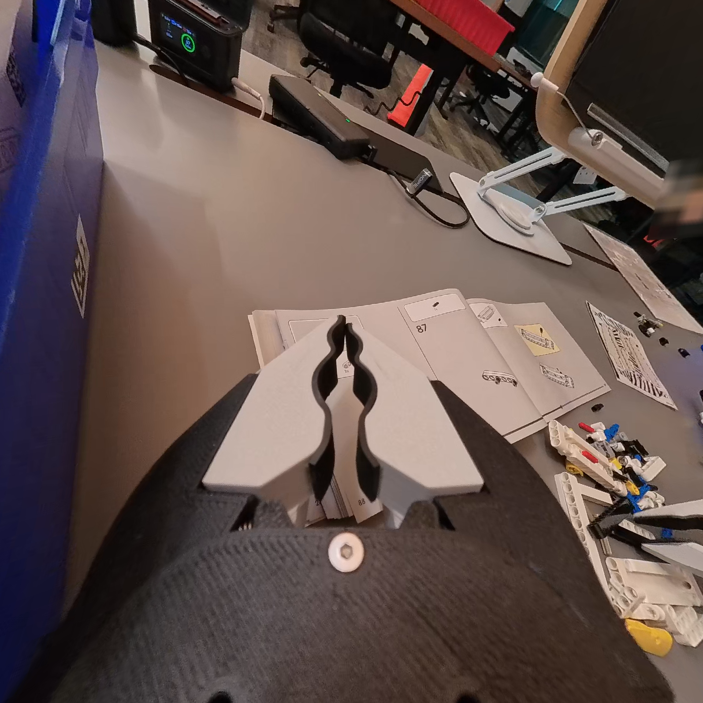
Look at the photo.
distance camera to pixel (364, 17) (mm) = 1268
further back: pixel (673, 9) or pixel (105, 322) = pixel (673, 9)
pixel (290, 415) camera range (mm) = 82
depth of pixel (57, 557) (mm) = 95
